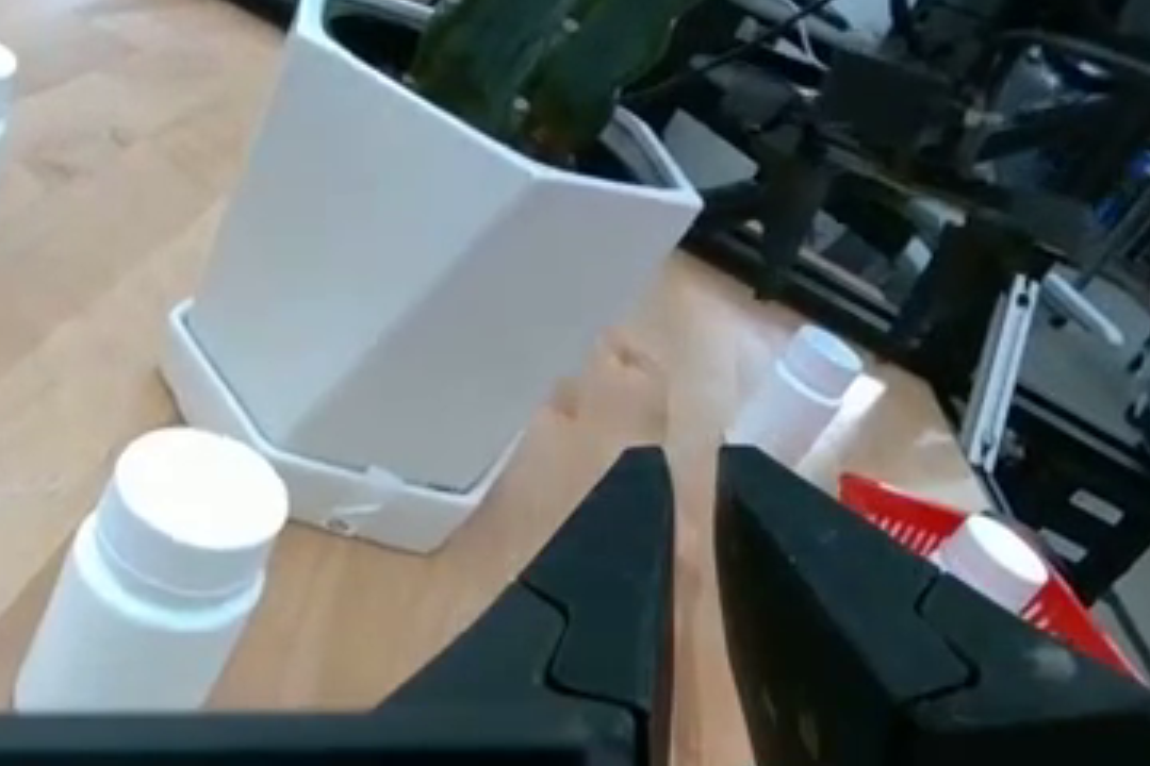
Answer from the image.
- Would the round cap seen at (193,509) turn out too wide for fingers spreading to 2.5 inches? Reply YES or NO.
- NO
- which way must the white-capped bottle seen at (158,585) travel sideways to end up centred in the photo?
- right
